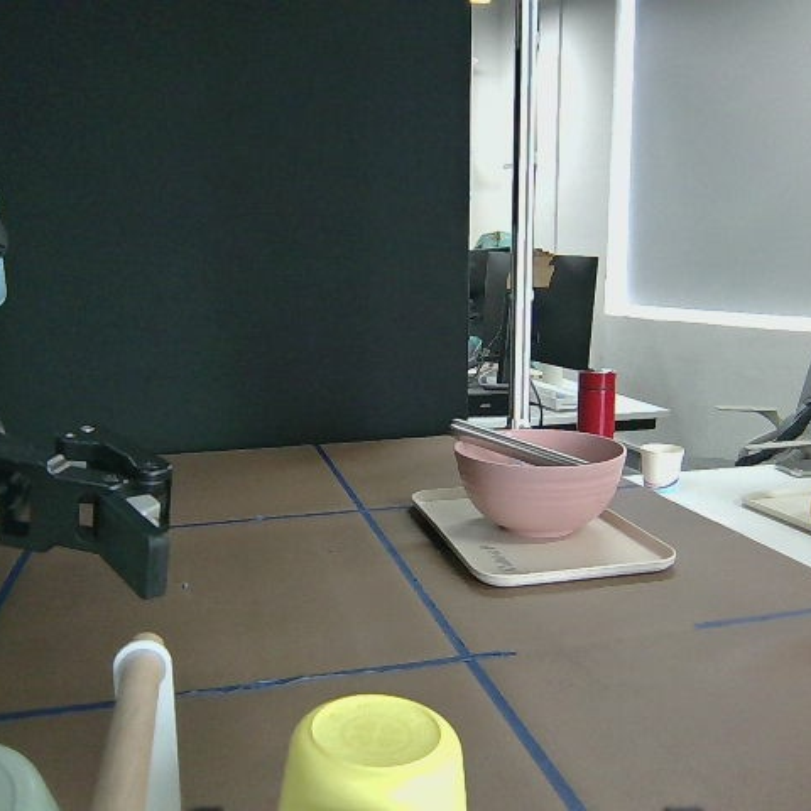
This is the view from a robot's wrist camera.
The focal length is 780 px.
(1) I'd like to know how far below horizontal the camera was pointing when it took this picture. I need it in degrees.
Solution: 10
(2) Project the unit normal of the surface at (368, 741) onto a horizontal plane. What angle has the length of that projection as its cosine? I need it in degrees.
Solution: 88
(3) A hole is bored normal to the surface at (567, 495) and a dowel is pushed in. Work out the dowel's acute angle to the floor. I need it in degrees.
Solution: 19
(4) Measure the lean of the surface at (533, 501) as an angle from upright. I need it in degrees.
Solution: 22
